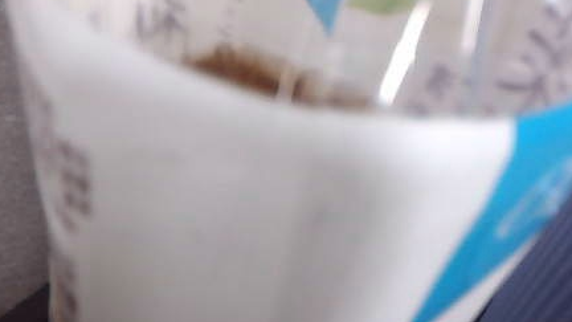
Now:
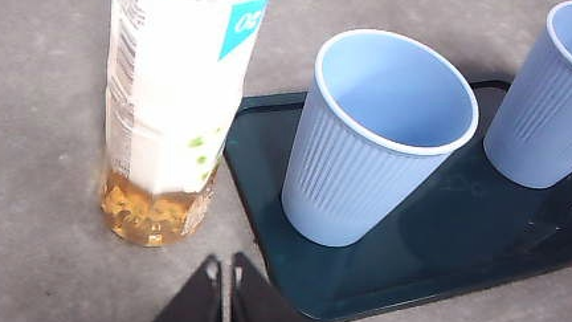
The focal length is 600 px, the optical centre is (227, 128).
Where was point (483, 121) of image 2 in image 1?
out of view
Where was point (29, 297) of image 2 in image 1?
out of view
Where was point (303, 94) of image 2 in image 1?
hidden
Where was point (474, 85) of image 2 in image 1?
out of view
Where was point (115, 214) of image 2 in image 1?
out of view
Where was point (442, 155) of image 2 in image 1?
out of view
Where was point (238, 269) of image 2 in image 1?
on the gripper
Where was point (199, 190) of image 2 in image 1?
out of view
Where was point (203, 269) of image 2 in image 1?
on the gripper
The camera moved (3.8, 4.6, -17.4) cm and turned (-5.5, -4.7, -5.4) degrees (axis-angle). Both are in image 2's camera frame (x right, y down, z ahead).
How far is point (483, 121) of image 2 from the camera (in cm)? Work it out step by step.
Match in image 1: out of view, so can't triangulate
Depth ≈ 45.3 cm
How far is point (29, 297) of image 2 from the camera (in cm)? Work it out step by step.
Match in image 1: out of view, so can't triangulate
Depth ≈ 30.5 cm
